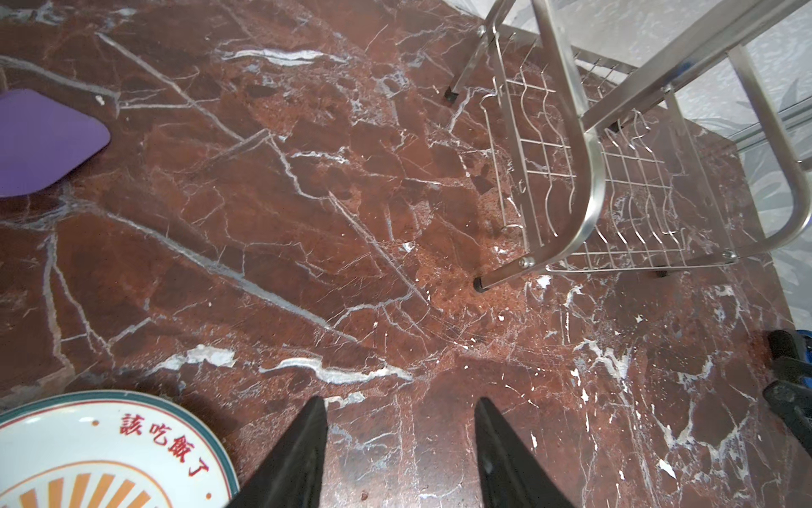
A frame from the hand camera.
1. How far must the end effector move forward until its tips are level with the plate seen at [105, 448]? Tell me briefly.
Roughly 1.9 in ahead of the tips.
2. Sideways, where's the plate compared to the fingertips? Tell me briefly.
7.3 in left to line up with the plate.
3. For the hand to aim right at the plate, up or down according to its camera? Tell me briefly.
I'd say down.
